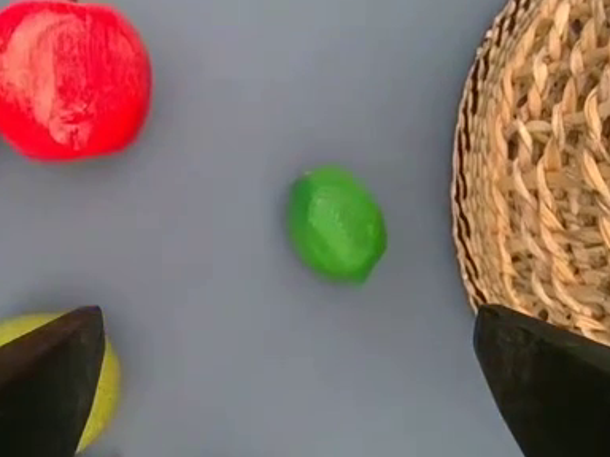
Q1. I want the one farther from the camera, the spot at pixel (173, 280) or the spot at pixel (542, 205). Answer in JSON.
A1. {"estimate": "spot at pixel (173, 280)"}

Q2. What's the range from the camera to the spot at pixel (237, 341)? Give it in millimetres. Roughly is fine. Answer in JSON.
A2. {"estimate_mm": 308}

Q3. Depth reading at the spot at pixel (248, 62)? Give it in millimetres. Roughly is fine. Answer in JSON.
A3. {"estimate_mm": 302}

